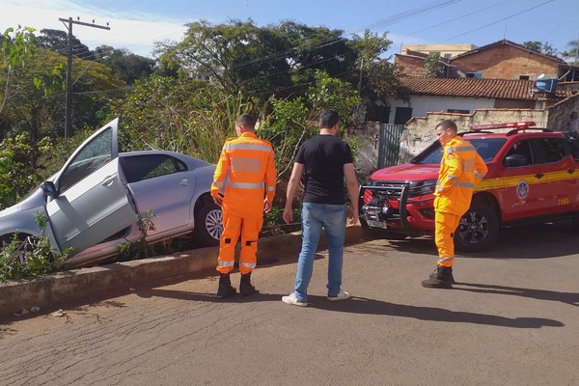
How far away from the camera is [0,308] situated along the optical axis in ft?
15.6

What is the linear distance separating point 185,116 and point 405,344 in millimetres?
7275

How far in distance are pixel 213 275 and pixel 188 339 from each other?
1.92m

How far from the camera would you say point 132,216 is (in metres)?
5.53

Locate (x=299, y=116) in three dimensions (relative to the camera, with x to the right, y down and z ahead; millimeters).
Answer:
(180, -1365, 9352)

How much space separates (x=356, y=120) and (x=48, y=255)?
14.5 m

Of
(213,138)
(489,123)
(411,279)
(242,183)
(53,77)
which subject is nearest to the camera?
(242,183)

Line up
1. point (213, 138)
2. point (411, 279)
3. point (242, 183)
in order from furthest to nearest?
point (213, 138) > point (411, 279) > point (242, 183)

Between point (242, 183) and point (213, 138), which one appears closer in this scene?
point (242, 183)

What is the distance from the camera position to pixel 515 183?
746 cm

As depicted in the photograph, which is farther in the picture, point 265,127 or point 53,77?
point 265,127

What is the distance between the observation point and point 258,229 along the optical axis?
200 inches

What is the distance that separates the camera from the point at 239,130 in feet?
17.0

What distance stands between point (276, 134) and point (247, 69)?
974 inches

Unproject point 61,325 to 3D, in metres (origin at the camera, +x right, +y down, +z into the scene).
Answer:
(-1.98, 1.15, 4.55)

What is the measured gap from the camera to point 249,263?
5.12 metres

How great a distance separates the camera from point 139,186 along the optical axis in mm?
6316

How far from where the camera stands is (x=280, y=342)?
4133 mm

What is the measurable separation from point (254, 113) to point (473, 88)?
2416cm

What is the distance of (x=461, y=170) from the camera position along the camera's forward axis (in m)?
5.45

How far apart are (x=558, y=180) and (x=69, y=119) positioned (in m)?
29.1

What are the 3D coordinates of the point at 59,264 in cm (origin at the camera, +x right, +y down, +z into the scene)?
(-233, 73, 533)
